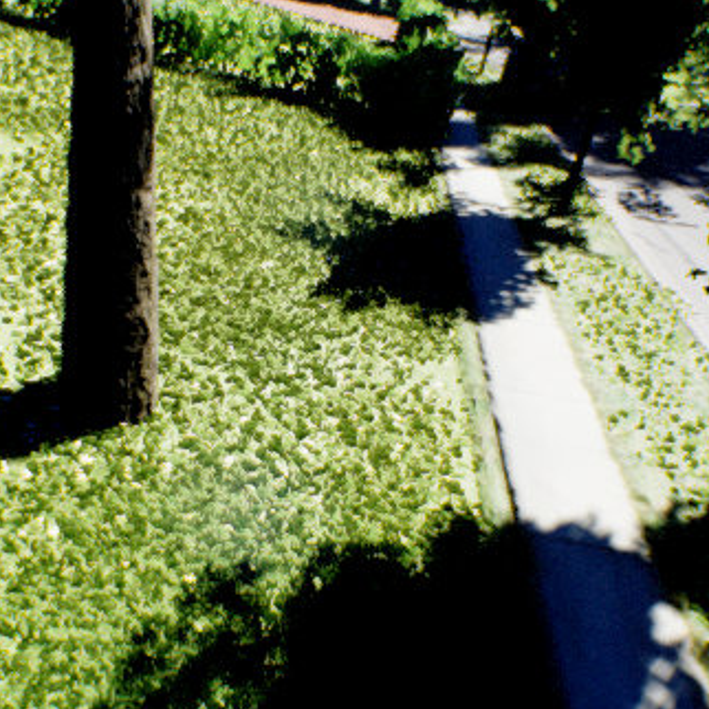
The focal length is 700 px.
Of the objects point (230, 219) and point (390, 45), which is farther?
point (390, 45)

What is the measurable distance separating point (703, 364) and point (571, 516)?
414 centimetres

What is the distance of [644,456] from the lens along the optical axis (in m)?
7.50

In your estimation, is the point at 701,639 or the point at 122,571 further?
the point at 701,639

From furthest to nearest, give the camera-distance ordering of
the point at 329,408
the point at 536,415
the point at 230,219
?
the point at 230,219 → the point at 536,415 → the point at 329,408

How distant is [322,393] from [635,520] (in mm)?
3110

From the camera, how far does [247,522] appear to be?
5407mm

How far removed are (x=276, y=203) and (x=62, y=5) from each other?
389 inches

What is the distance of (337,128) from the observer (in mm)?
15748

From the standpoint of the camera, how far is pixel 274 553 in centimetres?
519

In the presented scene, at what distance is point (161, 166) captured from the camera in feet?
35.6

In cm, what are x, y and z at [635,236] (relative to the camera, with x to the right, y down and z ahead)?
(521, -224, 1381)

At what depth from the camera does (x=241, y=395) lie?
6.81 m

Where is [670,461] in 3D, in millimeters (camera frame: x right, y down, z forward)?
(3169, 1076, 7526)

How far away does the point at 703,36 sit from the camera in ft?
34.7

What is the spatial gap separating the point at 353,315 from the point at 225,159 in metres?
5.00

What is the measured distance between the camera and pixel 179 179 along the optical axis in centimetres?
1075

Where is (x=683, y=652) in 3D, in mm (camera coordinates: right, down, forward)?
(2388, 2188, 5479)

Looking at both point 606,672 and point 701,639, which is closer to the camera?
point 606,672

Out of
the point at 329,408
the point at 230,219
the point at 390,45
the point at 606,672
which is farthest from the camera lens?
the point at 390,45

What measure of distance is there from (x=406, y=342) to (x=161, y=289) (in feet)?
9.74

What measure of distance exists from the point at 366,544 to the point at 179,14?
1495 centimetres

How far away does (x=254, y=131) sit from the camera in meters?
14.1
